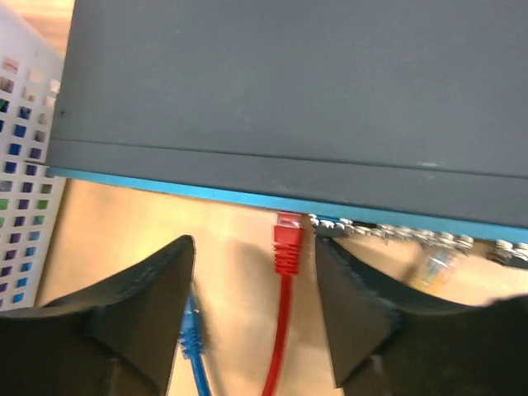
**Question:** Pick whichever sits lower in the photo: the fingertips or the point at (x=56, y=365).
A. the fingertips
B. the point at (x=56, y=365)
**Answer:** B

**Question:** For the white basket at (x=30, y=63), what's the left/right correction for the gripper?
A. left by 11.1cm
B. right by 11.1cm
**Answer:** A

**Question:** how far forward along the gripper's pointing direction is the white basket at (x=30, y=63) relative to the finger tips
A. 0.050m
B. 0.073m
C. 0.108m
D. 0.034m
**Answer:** B

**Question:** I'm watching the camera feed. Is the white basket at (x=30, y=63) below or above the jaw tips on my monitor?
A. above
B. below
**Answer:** A

